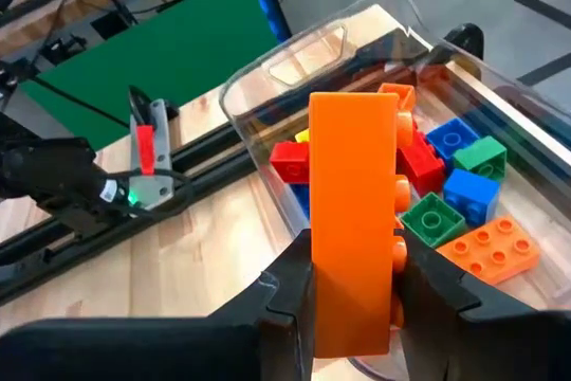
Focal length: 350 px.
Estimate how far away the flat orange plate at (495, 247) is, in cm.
21.1
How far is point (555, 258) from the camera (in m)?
0.227
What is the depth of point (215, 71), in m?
1.280
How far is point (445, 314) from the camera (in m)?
0.065
